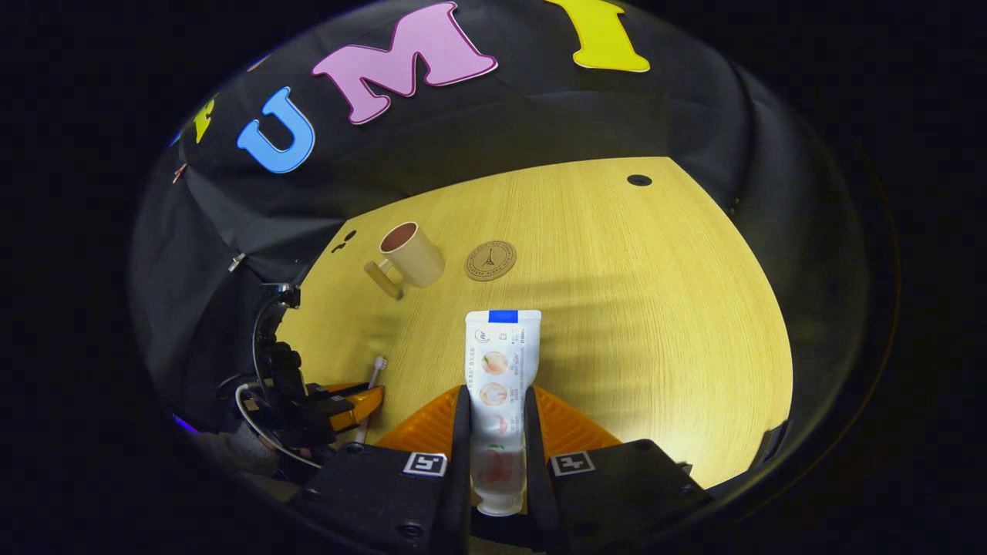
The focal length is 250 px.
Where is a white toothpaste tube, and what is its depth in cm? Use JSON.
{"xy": [497, 370], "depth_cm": 12.4}
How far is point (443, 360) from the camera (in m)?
0.315
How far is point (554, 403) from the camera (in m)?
0.113
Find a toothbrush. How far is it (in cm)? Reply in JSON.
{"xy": [371, 378], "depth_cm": 33.1}
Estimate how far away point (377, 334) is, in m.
0.390
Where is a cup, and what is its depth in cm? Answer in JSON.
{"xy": [411, 254], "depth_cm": 37.8}
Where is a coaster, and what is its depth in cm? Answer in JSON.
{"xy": [491, 259], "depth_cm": 40.9}
